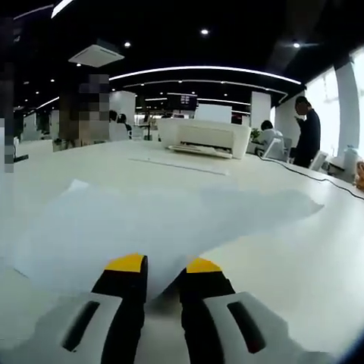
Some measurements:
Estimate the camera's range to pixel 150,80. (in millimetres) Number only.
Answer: 4831
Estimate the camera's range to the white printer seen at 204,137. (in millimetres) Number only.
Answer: 701
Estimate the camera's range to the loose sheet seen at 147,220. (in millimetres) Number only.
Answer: 181
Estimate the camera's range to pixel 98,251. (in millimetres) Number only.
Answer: 119
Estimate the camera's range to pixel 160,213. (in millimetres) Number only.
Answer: 198
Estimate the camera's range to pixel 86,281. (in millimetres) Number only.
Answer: 86
